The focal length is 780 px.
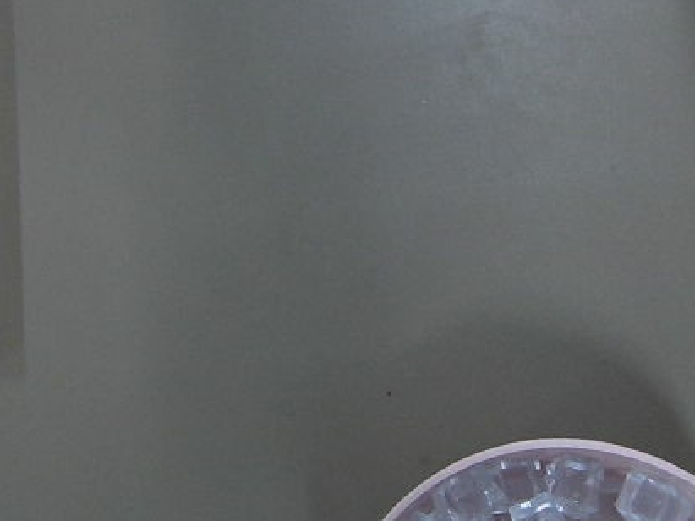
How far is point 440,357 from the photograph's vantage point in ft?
1.396

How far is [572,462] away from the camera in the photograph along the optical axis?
33.8 cm

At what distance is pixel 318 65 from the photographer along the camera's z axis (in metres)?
0.449

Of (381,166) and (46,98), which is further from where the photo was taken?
(46,98)

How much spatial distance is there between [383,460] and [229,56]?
246mm

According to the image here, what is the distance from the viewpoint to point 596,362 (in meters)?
0.412

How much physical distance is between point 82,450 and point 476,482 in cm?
23.1

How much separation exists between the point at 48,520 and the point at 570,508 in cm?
28.6

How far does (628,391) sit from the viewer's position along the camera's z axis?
16.09 inches

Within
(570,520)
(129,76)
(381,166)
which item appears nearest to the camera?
(570,520)

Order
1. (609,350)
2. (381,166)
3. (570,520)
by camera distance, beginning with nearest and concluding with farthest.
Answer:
(570,520) → (609,350) → (381,166)

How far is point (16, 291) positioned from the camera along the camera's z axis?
467mm

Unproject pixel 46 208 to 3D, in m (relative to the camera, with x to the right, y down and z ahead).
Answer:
(-0.178, -0.031, 0.468)

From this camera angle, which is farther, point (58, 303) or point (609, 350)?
point (58, 303)

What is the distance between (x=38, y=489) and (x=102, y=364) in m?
0.077

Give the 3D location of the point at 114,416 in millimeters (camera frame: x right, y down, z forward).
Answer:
(-131, 87, 452)

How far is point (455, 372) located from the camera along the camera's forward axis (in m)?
0.424

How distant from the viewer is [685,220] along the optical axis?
0.410 m

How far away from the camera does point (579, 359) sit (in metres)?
0.414

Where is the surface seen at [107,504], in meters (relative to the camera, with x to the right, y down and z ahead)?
(-0.133, 0.135, 0.448)

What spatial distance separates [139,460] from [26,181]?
0.580ft

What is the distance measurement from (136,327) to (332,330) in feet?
0.372
